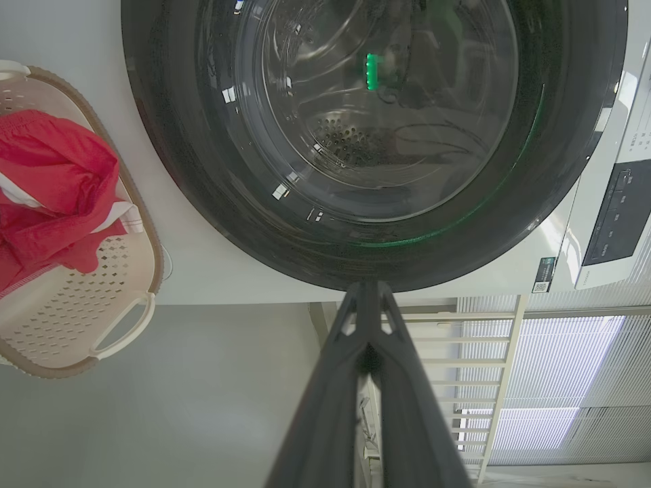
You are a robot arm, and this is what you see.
Find the distance between pixel (x=288, y=316) and the white railing near (x=467, y=363). Reply in plain English. Best guess: 39.6 inches.
i need the depth for the white railing near (x=467, y=363)
Reply in plain English. Looks like 67.0 inches.
In this picture, how far from the camera is pixel (x=29, y=184)? Reply in plain English. Maybe 12.6 inches.
What distance is pixel (x=598, y=124) from the camera at? Reply in plain English. Maybe 10.9 inches.
Need to know if pixel (x=288, y=316) is further from the camera than pixel (x=263, y=169). Write 1 for yes and 0 for no. 1
